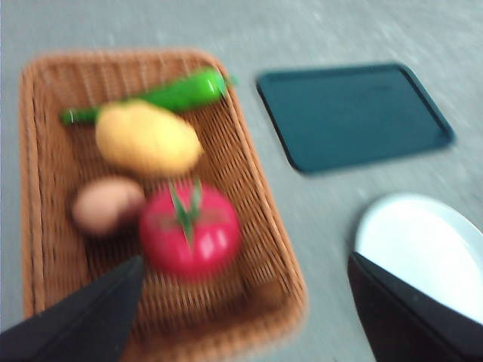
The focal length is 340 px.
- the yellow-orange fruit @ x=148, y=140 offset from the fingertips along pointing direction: 19.7 cm
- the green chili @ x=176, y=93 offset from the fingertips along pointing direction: 26.0 cm
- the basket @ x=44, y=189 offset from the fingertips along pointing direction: 15.1 cm
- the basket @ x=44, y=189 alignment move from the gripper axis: 16.3 cm left and 3.2 cm down
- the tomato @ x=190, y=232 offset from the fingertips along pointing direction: 12.7 cm
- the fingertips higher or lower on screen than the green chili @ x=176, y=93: lower
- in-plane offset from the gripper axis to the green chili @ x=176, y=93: 7.4 cm left and 3.2 cm up
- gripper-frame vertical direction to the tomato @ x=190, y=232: down
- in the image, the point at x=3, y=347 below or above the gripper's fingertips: below
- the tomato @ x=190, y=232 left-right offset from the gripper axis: 4.4 cm left
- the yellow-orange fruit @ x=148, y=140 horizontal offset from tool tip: 9.0 cm left
